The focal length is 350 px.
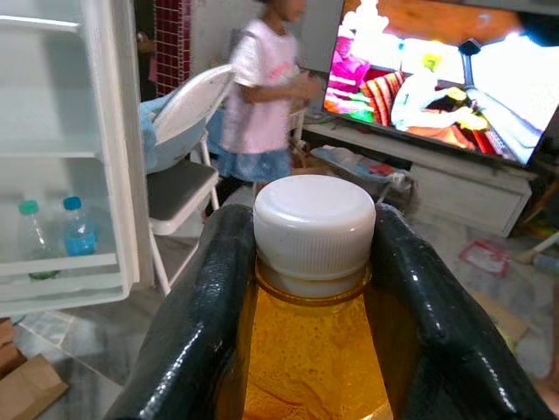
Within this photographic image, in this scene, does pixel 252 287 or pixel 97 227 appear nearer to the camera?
pixel 252 287

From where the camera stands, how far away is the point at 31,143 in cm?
61.1

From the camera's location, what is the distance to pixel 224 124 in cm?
126.6

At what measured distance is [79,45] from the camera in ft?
1.904

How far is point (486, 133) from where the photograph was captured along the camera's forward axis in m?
1.861

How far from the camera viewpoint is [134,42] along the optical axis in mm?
629

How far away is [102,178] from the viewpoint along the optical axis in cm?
71.3

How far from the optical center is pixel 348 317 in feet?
0.270

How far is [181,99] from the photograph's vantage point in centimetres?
74.8

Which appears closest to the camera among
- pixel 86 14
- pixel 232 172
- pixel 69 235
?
pixel 86 14

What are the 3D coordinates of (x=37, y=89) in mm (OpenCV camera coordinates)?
(-413, -196, 605)

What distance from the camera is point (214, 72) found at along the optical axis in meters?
0.842

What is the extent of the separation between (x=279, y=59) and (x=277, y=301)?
124.9cm

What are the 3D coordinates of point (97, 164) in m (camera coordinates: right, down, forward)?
(-0.358, -0.078, 0.695)

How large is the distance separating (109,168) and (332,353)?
0.635 m

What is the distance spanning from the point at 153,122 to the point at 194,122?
0.754ft

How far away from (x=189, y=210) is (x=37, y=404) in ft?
1.892

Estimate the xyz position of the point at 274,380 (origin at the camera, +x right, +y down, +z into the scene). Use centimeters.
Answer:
(-0.1, 4.5, 9.1)

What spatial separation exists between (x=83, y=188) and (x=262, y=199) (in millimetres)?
730

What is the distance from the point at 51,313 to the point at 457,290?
1.275 metres

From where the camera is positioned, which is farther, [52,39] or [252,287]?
[52,39]

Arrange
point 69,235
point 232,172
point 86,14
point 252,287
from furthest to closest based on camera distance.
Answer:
point 232,172 > point 69,235 > point 86,14 > point 252,287

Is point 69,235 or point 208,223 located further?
point 69,235
